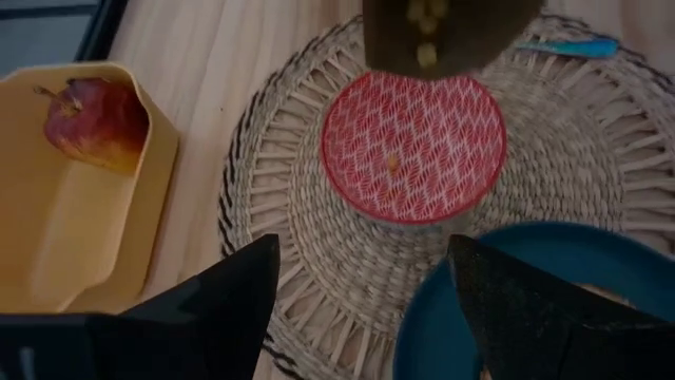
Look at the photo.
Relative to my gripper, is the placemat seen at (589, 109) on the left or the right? My answer: right.
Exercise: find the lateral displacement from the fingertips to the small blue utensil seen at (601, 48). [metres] 0.206 m right or so.
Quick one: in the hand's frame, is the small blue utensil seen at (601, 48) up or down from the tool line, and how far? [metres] Go 0.073 m up.
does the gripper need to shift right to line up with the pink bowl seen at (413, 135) yep
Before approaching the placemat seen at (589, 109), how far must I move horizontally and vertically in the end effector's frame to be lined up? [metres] It's 0.188 m right and 0.026 m up in the gripper's frame.
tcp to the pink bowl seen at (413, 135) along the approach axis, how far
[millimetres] 133 mm ahead.
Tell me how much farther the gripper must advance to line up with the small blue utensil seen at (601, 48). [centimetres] 20.8 cm.
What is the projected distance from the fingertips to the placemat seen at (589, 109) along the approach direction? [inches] Approx. 7.1 in.
